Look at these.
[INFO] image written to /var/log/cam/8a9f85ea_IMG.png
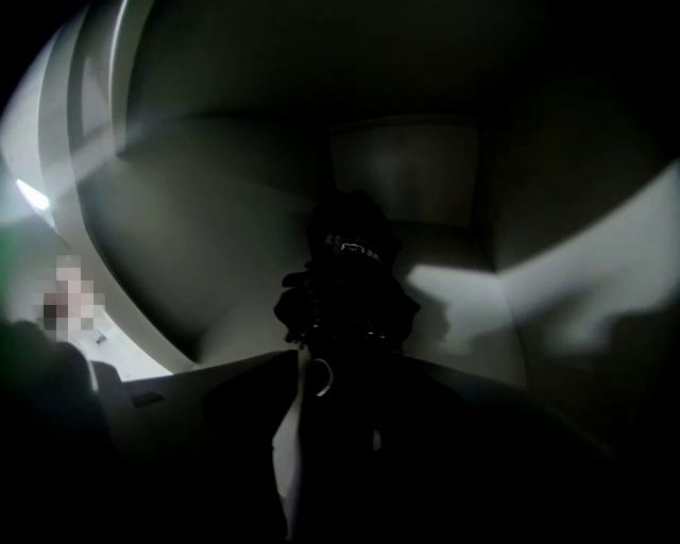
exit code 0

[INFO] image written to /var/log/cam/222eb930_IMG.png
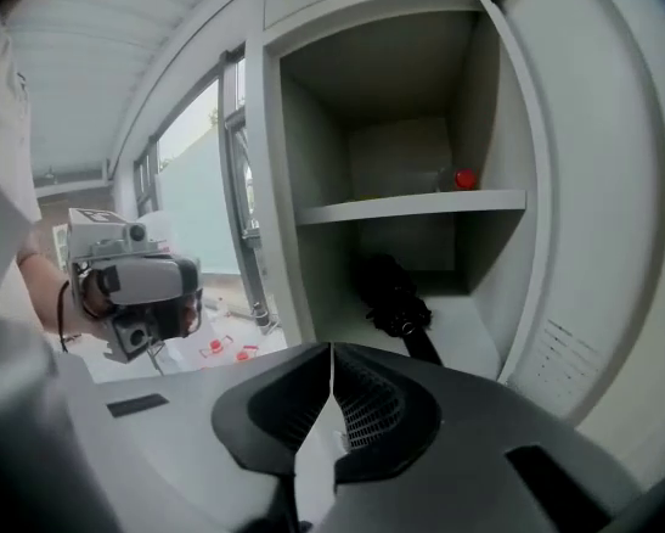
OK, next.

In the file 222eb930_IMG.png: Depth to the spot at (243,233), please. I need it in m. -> 1.173 m
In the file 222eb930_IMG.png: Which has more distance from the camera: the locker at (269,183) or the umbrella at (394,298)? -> The umbrella
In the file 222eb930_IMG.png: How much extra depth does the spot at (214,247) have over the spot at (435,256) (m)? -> 0.962 m
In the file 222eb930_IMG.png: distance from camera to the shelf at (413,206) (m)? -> 0.180 m
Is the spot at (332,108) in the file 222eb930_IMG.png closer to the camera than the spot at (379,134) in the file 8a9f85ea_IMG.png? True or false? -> False
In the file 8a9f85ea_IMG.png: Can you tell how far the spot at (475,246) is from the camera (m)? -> 0.222 m
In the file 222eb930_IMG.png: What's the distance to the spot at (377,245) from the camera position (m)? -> 0.561 m
